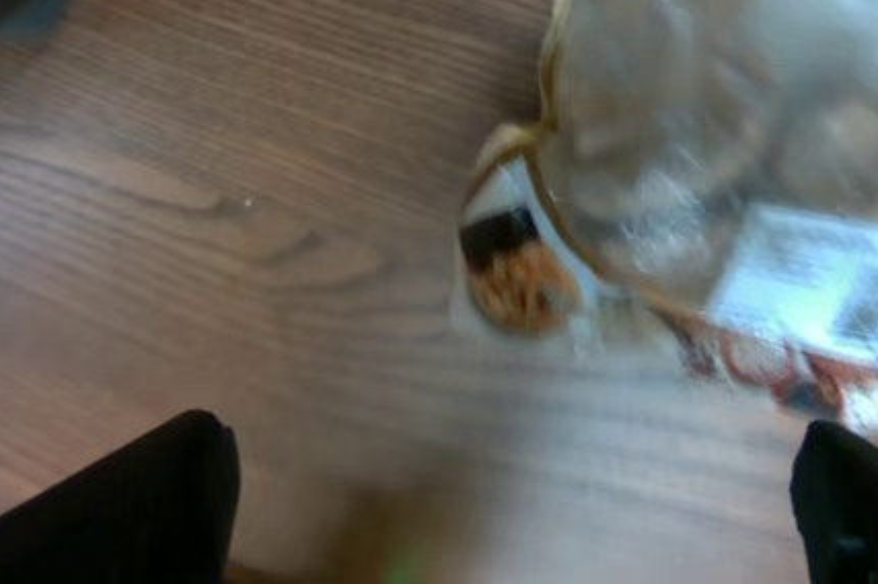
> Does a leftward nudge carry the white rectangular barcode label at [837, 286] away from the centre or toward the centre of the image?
toward the centre
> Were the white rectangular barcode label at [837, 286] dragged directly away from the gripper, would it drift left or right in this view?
right
